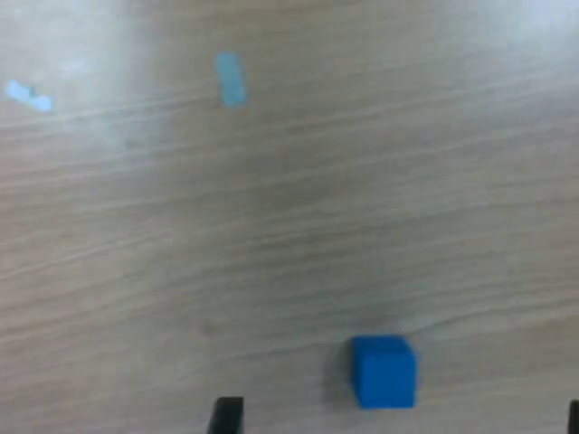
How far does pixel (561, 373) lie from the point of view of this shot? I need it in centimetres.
Looks like 28.2 cm.
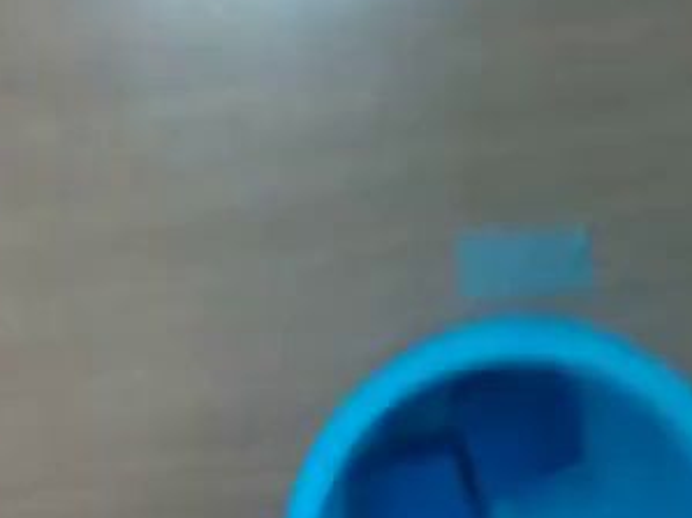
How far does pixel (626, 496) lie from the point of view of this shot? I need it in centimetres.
Looks like 35.3 cm.
